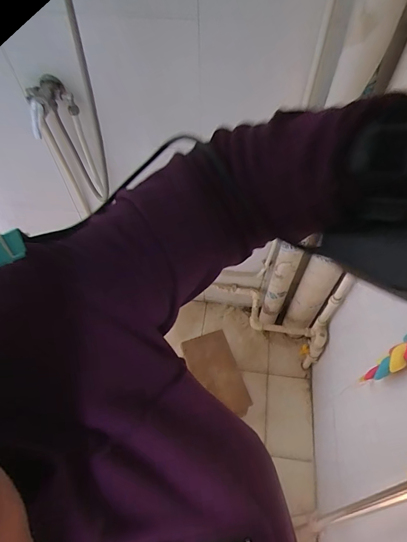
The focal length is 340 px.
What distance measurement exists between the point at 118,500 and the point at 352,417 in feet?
3.347

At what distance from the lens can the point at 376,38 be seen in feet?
1.913

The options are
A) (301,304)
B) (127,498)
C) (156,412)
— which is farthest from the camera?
(301,304)

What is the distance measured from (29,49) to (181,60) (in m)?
0.375

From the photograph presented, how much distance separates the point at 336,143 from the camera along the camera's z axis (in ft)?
0.595

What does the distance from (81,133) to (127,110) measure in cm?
36.7

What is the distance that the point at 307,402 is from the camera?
1.379 metres

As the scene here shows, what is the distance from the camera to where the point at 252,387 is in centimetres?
143.6

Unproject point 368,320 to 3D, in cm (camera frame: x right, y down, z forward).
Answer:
(62.1, 18.9, 126.9)

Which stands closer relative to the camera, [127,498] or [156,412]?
[127,498]

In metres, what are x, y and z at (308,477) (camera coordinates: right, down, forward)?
(0.379, 0.747, 1.218)

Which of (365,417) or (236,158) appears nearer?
(236,158)

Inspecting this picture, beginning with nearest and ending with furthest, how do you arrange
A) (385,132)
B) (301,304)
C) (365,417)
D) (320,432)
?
1. (385,132)
2. (365,417)
3. (320,432)
4. (301,304)

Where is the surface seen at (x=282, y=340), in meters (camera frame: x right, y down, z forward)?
(0.359, 0.313, 1.519)

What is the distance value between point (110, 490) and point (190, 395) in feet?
0.288

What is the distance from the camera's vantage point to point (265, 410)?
1381mm

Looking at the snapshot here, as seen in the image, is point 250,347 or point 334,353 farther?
point 250,347

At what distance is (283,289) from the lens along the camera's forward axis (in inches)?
49.27

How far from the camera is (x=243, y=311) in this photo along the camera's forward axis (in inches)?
64.20

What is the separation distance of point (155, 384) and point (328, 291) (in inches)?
40.73

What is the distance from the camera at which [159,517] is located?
0.654 ft

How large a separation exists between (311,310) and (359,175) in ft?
3.856

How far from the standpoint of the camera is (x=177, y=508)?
0.693 ft
